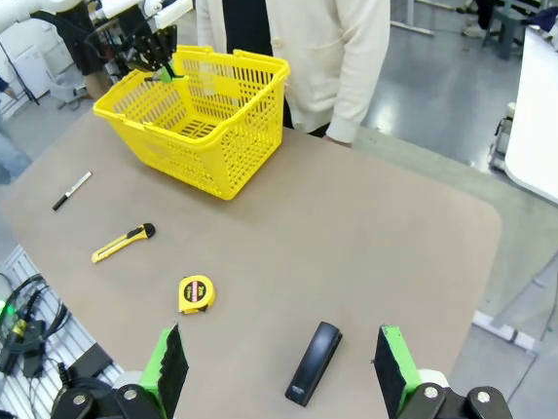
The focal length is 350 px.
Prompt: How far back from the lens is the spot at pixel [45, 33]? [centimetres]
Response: 304.1

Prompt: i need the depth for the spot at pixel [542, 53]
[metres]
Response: 0.962

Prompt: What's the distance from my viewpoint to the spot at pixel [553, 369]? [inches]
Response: 41.9

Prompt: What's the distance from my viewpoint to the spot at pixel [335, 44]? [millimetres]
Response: 670

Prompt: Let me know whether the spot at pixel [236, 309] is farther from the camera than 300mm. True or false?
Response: true

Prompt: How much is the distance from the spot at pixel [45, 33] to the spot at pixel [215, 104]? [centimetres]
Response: 382.4

